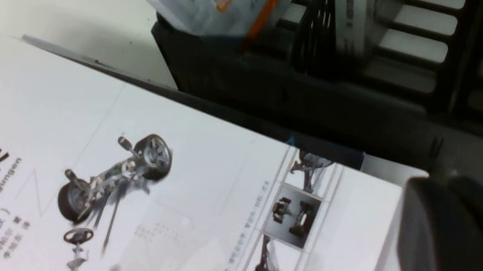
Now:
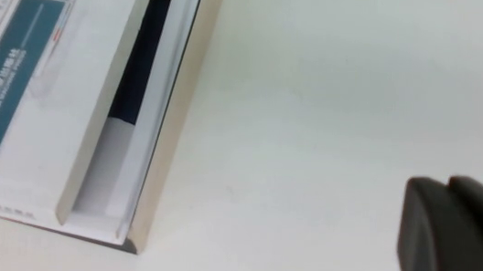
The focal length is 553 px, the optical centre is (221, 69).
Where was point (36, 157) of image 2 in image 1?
out of view
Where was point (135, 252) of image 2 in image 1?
out of view
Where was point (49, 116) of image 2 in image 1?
out of view
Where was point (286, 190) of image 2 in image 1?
out of view
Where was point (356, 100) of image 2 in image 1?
out of view
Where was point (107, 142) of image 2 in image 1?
out of view
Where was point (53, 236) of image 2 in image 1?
out of view
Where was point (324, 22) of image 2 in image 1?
out of view
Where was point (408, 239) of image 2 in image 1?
on the gripper
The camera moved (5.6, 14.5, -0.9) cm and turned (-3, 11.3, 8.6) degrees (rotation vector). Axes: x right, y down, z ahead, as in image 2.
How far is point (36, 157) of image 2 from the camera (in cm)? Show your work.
Same point in image 1: out of view, so can't triangulate
Estimated depth ≈ 22.5 cm
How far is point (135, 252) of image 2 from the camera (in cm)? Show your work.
Same point in image 1: out of view, so can't triangulate
Estimated depth ≈ 27.6 cm
